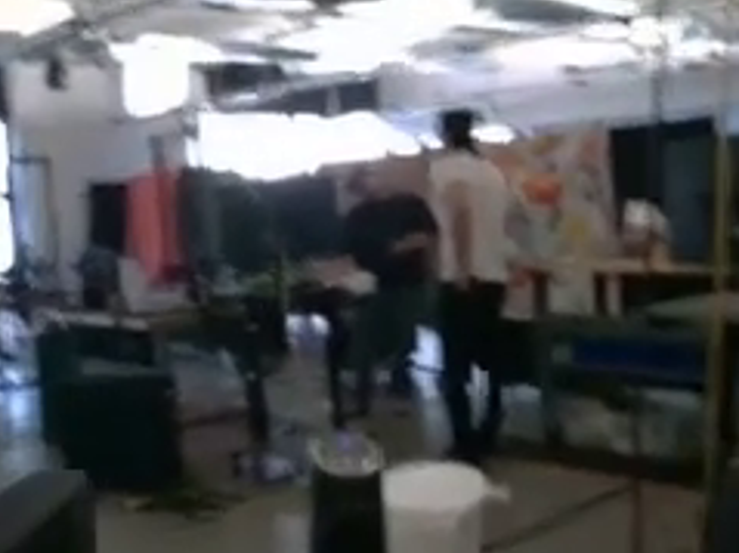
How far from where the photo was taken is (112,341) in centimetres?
536.9

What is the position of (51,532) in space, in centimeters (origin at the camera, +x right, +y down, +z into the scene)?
(-2.9, 2.3, 8.8)

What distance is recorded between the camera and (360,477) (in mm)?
1657

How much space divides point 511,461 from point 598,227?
139.1cm

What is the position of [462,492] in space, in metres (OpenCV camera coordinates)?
(0.256, 0.607, 2.800)

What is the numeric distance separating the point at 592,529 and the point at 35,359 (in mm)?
2974

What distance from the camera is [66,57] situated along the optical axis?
17.751 ft

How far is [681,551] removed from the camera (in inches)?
148.00

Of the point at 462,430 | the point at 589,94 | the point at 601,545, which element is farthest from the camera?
the point at 589,94

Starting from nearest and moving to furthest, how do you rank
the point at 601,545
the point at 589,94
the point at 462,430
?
the point at 601,545, the point at 462,430, the point at 589,94

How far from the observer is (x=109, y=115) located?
17.807ft

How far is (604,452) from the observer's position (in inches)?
195.53

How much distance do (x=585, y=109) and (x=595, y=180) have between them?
1271 millimetres

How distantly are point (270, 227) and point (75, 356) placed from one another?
124.3 cm

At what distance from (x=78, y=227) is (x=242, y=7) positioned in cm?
146.7

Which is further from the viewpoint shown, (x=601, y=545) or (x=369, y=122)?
(x=369, y=122)

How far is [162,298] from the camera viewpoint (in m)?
5.276

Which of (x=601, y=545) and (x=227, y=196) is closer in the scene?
(x=601, y=545)

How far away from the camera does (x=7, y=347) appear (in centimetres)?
524.6

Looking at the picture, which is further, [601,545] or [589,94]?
[589,94]

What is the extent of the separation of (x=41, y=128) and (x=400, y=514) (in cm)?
355.3

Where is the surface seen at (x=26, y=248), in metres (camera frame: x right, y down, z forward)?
(-1.835, -0.145, 5.291)

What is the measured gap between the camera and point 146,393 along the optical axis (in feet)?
16.368
